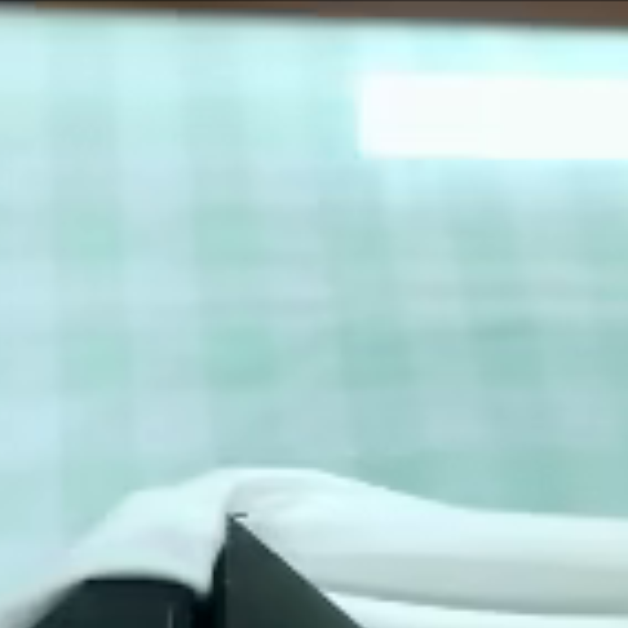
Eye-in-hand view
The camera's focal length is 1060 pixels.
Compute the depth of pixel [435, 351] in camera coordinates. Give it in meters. about 0.602 meters
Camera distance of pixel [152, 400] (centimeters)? about 55.0 centimeters
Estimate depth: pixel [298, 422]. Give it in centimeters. about 56.3 centimeters
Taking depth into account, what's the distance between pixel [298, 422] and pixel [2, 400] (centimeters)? about 15.5 centimeters
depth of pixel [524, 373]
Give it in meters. about 0.606 meters
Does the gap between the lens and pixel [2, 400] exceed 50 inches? no
